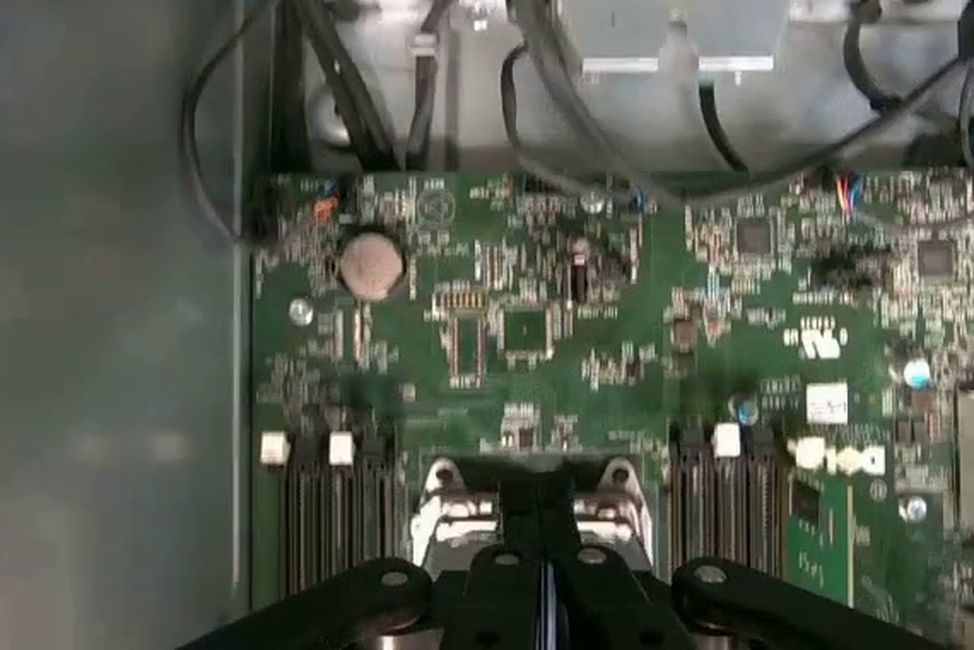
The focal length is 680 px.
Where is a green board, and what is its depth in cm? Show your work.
Location: (769, 300)
Edges: (254, 381), (952, 414)
Span in the image = sqrt((952 - 254)^2 + (414 - 381)^2) = 699 px
Real span: about 22.4 cm
Distance from the camera = focal length * real span / span in the image = 680 * 22.4 / 699 = 21.8 cm
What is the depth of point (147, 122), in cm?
16.4
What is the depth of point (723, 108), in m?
0.23
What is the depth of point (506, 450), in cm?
21.6
